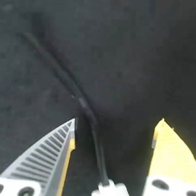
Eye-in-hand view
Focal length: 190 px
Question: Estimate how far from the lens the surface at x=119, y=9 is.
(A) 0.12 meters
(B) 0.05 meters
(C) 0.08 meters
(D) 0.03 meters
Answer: (A)

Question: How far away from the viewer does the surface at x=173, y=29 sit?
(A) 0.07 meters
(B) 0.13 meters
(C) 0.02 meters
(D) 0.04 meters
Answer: (B)

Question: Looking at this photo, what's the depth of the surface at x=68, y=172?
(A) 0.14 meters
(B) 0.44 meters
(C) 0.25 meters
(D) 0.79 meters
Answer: (A)

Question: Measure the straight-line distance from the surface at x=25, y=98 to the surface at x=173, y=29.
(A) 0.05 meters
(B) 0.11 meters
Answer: (B)

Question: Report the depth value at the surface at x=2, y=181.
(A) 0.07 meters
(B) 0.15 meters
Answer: (A)

